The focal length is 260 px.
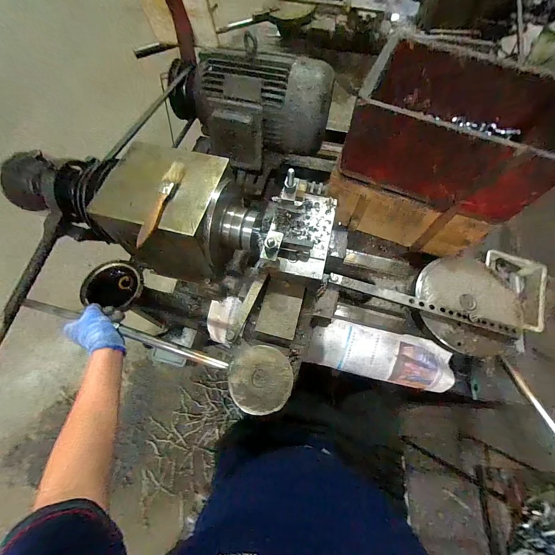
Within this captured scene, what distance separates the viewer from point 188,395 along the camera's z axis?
1.214 m

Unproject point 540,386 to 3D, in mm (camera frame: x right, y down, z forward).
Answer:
(1395, 579, 1397)

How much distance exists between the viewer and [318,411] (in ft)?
1.919

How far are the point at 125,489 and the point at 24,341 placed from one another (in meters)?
0.973

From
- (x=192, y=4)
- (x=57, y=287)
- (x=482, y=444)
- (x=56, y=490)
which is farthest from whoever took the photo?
(x=482, y=444)

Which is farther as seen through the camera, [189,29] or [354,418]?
[189,29]

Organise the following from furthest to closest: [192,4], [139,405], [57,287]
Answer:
1. [139,405]
2. [192,4]
3. [57,287]

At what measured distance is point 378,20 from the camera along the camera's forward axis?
0.862 metres

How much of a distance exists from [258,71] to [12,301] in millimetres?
632

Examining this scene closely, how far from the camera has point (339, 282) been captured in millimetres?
495

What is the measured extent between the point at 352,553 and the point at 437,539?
0.884m

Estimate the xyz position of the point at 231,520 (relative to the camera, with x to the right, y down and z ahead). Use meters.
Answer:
(-0.071, 0.375, 0.406)

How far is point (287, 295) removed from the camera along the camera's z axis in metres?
0.478

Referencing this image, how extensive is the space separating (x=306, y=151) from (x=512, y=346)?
0.581 metres

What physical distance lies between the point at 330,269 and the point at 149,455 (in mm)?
1144

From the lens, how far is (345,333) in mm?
574

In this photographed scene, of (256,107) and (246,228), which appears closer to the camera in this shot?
(246,228)

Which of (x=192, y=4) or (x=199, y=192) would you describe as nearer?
(x=199, y=192)

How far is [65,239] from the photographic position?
1.654ft

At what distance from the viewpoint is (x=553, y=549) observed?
1.524 ft

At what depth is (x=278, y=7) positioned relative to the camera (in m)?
0.957

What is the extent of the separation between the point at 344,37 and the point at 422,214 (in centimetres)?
81.1

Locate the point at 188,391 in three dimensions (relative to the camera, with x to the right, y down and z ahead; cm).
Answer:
(-41.4, 52.9, 121.7)
